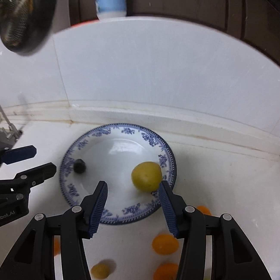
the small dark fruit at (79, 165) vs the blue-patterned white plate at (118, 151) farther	The blue-patterned white plate
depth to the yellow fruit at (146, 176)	18.5 cm
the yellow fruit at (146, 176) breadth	4.6 cm
